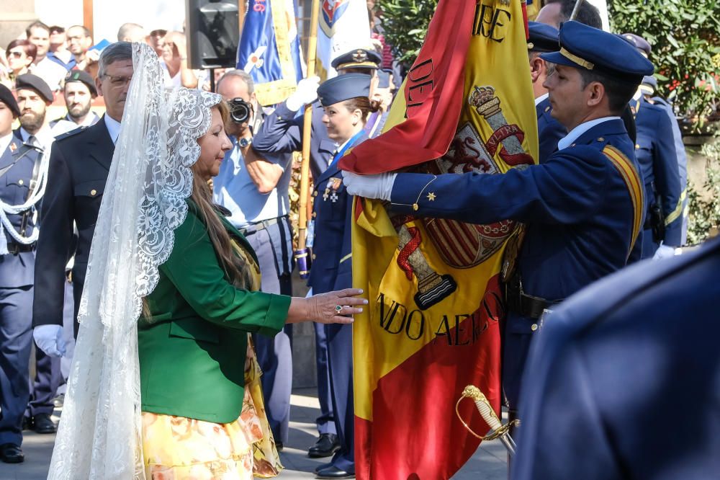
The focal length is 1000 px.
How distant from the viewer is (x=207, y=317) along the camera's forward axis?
2.97 meters

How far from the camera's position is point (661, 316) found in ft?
2.61

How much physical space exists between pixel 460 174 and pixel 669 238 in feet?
13.4

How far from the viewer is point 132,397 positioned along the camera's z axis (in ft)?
9.64

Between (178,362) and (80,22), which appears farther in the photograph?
(80,22)

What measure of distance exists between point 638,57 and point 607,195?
0.48m

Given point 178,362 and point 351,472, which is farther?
point 351,472

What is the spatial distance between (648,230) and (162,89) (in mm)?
4583

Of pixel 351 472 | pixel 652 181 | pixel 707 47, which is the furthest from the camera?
pixel 707 47

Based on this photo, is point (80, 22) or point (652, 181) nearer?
point (652, 181)

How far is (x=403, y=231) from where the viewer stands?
3.47 meters

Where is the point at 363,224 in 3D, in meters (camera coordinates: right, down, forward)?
(0.01, -0.05, 3.35)

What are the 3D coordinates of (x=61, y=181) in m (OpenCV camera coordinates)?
(-1.32, -0.26, 4.44)

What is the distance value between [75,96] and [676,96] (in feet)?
17.1

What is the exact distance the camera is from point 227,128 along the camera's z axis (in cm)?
355

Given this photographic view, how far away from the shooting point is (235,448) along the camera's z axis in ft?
9.99

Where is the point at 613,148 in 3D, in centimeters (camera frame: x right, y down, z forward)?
(81, -29, 321)

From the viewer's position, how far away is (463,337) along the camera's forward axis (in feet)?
11.7

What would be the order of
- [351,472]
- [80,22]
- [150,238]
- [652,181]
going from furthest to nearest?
[80,22] > [652,181] > [351,472] > [150,238]

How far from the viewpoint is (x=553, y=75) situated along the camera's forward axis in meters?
3.38

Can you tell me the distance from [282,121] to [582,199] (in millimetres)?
3647

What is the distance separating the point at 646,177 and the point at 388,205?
386 centimetres

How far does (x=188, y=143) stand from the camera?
306cm
